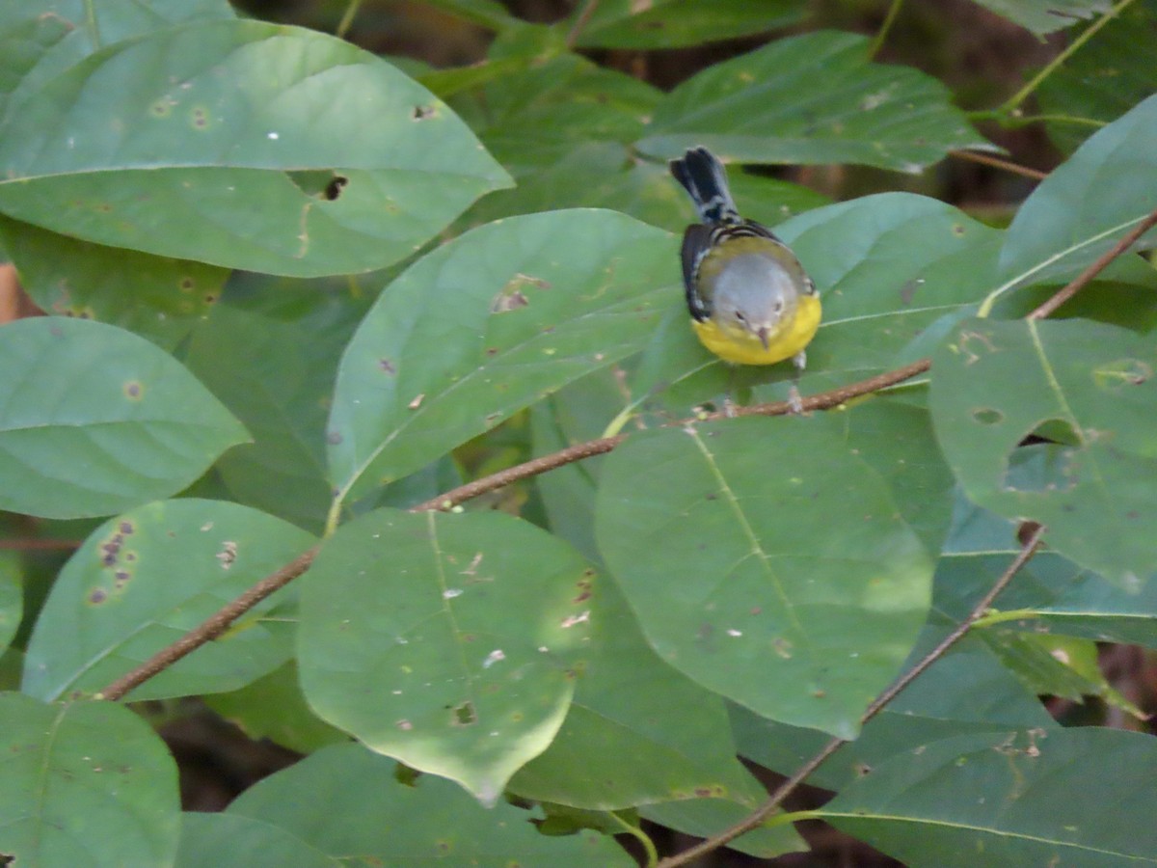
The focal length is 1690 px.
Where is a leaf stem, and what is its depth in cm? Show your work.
Location: (999, 163)
Edge pixels: (950, 150), (1047, 176)
Apparent size = √((1047 - 950)² + (176 - 150)²) = 100 px
Real size ≈ 4.7 cm
Distance = focal length × real size / apparent size = 1690 × 4.7 / 100 = 79.4 cm
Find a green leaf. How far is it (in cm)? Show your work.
Location: (857, 294)
Edge pixels: (635, 394), (989, 228)
Apparent size = √((989 - 635)² + (394 - 228)²) = 391 px
Real size ≈ 12.6 cm
Distance = focal length × real size / apparent size = 1690 × 12.6 / 391 = 54.5 cm
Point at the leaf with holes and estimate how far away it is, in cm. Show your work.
Location: (492, 336)
Edge pixels: (329, 436), (661, 231)
Apparent size = √((661 - 329)² + (436 - 231)²) = 390 px
Real size ≈ 12.1 cm
Distance = focal length × real size / apparent size = 1690 × 12.1 / 390 = 52.4 cm
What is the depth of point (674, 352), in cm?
54.6
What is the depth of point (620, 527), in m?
0.449
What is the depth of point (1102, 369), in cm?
45.1
